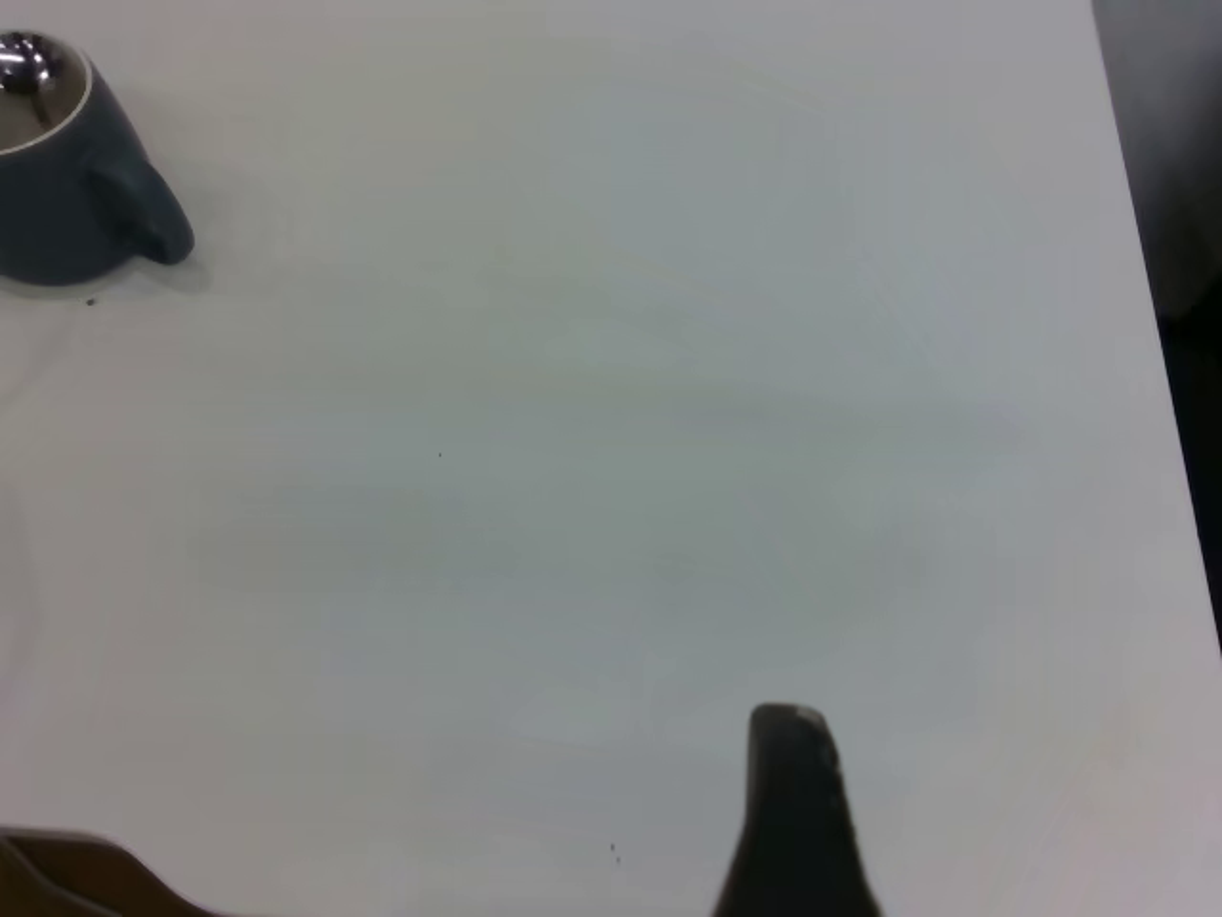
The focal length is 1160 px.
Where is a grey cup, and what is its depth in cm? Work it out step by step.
Position in the image: (69, 182)
Endpoints: (97, 69), (97, 277)
Span in pixels = 277 - 69 = 208 px
Actual span ≈ 9.5 cm
Depth = focal length · actual span / span in pixels = 1160 · 9.5 / 208 = 53.0 cm
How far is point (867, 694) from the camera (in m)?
0.47
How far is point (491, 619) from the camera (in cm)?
48.3
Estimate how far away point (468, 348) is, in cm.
54.4
